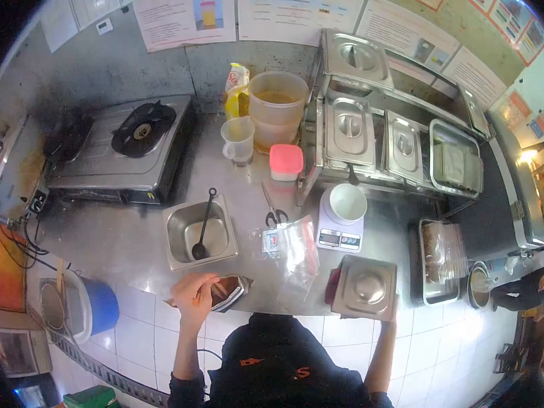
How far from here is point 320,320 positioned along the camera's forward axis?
119.0 cm

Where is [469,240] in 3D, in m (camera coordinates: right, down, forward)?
(0.710, 0.119, 0.488)

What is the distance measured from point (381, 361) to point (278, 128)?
2.344 ft

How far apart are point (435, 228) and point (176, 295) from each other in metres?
0.761

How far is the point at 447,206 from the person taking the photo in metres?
0.545

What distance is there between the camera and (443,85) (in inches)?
16.10

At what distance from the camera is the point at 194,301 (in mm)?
285

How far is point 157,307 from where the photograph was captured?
1113 millimetres

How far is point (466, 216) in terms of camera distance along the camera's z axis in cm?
50.8

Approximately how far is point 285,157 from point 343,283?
0.386m

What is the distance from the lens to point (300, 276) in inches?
21.25

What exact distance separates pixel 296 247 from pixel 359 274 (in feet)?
0.622

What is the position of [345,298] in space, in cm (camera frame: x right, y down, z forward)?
(18.4, 23.9, 46.6)

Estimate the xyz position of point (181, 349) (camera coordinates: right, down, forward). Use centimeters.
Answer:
(-17.5, 26.7, 29.3)

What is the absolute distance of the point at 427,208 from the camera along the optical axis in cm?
57.8

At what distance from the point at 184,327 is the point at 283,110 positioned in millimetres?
606

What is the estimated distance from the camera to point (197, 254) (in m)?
0.527
